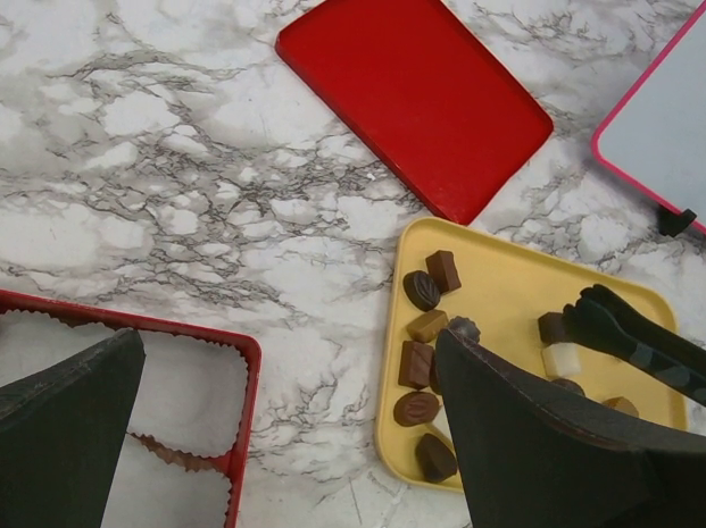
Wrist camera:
**To line up the gripper with the dark brown oval chocolate at <418, 405>, which way, left or right, should the gripper be moved in the camera's view?
A) right B) left**
A

**With x increasing rightward, is the step dx from the yellow tray at <518, 283> to the image centre positive?
A) no B) yes**
A

